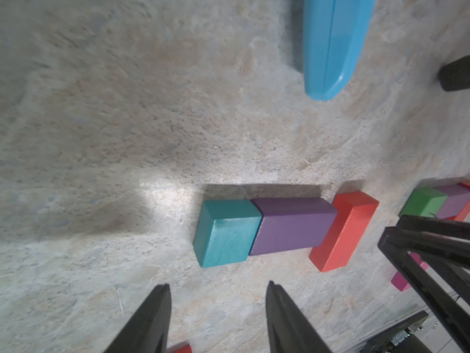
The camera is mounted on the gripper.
Operator: Does the teal block at pixel (229, 222) have a width larger than 6.1 cm? Return a boolean.
Robot: false
Operator: Along the viewing direction, how far away is the red block at pixel (356, 206) (centimeters)?
Robot: around 14.4 cm
Operator: I need the width of the purple block at pixel (298, 219). Use centimeters.
Robot: around 3.1 cm
Operator: Is the teal block at pixel (229, 222) or is the green square at pixel (426, 200) the farther one from the camera?
Robot: the green square
Operator: how far the red block at pixel (356, 206) from the purple block at pixel (298, 219)
Use centimeters.
Robot: around 5.0 cm
